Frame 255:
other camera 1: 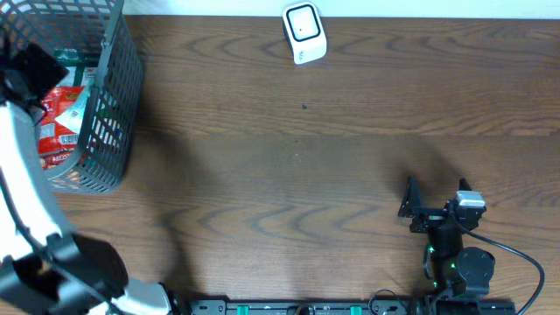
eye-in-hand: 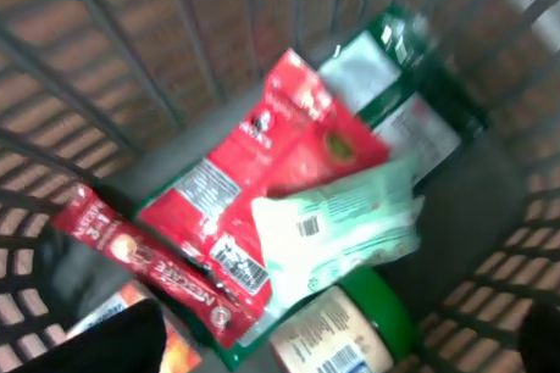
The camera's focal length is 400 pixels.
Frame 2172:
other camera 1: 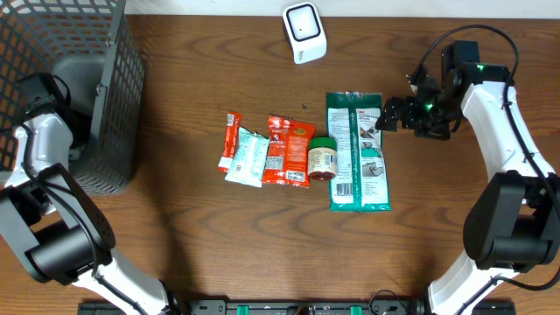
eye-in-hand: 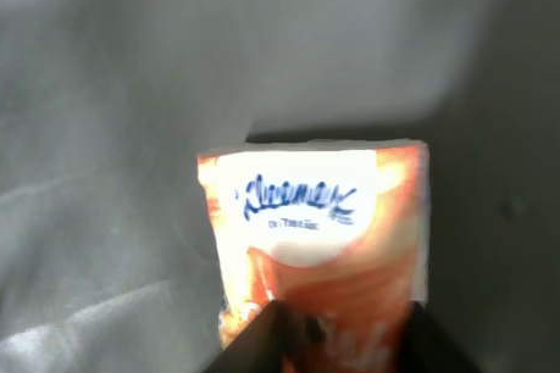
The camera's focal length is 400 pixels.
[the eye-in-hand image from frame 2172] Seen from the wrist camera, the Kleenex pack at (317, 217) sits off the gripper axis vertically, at 1.3 inches up.
